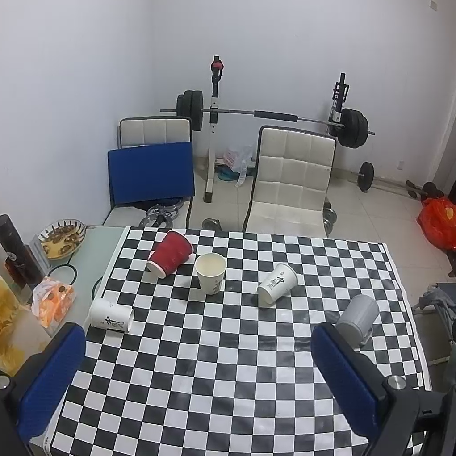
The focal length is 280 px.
Query: Need the closer of the red cup at x=170, y=253 and the grey mug at x=357, y=318 to the camera.
[A] the red cup
[B] the grey mug
Result: [B]
Query: how long is the red cup at x=170, y=253
[A] 13.0cm
[B] 117.7cm
[C] 27.1cm
[D] 56.4cm
Result: [A]
Query: Along the viewing direction, how far away is the snack dish at x=62, y=237?
[A] 81.7cm
[B] 54.2cm
Result: [A]
Query: Tell me: the barbell rack at x=266, y=116 or the printed white cup at x=277, y=283, which is nearer the camera?
[A] the barbell rack
[B] the printed white cup
Result: [B]
Query: Check the length of the white paper cup at x=209, y=272.
[A] 6.1cm
[B] 2.1cm
[C] 3.5cm
[D] 10.4cm
Result: [D]
Query: Compared to 10cm, is the red cup at x=170, y=253 wider?
[A] Yes
[B] No
Result: [B]
Query: teleop here, will the white paper cup at x=209, y=272 fit between the pads at 10cm open?
[A] No
[B] Yes
Result: [B]
Query: depth check: the white paper cup at x=209, y=272 vs the checkered tablecloth at x=218, y=387, which is farther
[A] the white paper cup
[B] the checkered tablecloth
Result: [A]
